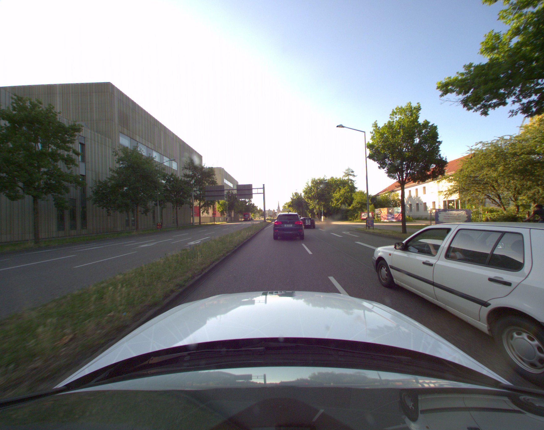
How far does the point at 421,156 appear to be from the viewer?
12.4m

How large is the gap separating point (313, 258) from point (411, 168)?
11.7 metres

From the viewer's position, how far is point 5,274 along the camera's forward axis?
20.7 ft

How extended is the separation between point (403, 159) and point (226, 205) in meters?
57.5

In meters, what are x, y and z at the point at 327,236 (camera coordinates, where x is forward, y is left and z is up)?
(14.53, -3.70, -1.62)

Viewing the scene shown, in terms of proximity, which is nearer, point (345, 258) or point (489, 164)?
point (345, 258)

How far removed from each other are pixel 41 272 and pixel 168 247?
4.53 metres

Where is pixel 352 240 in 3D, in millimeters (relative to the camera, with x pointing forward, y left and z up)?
(12339, -4664, -1578)

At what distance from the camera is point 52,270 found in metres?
6.44

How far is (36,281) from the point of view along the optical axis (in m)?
5.15

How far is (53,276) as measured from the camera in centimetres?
568

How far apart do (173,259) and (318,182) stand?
40044 mm

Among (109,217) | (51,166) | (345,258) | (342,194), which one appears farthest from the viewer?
(342,194)

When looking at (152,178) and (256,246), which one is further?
(152,178)

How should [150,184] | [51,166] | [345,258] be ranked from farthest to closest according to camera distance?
[150,184] > [51,166] > [345,258]

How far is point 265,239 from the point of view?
1355cm

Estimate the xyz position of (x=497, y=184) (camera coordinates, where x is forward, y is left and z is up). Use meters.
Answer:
(14.41, -15.68, 2.03)

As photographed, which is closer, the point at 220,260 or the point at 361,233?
the point at 220,260

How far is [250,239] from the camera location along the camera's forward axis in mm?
12576

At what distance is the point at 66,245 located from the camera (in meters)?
15.2

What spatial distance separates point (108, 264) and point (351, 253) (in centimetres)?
876

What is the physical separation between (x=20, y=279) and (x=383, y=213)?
43184 millimetres

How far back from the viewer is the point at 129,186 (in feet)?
76.0
